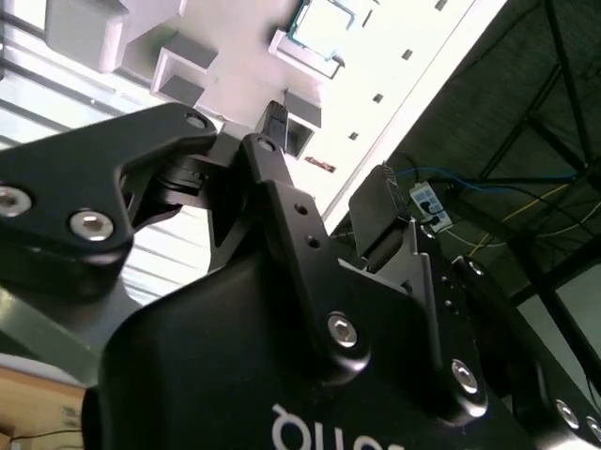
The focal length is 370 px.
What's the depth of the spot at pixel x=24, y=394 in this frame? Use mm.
952

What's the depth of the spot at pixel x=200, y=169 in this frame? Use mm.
105

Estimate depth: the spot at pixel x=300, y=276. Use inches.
3.0

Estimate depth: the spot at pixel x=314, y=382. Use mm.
66

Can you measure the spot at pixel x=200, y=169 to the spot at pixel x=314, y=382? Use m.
0.065

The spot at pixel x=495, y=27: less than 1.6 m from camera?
yes

